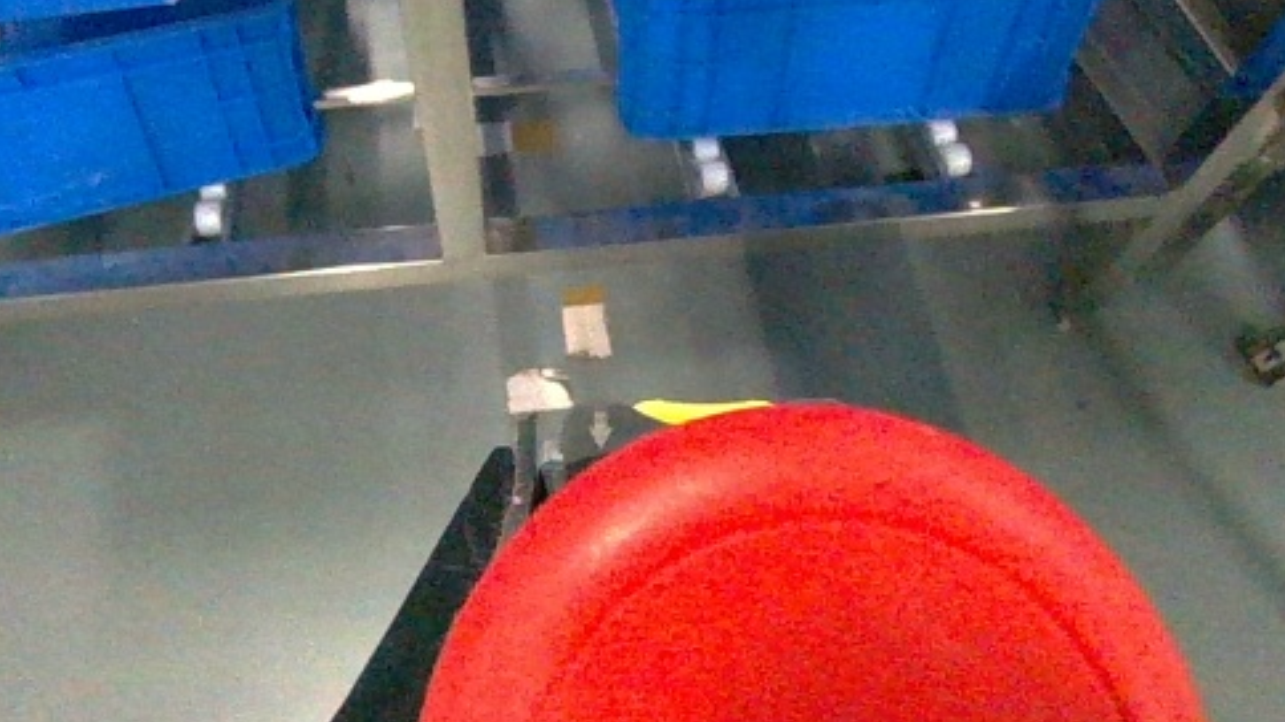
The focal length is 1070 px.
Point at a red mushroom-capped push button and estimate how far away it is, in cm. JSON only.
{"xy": [821, 656], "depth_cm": 6.1}
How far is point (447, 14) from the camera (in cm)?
63.7
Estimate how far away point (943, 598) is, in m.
0.062
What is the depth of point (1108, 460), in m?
1.093
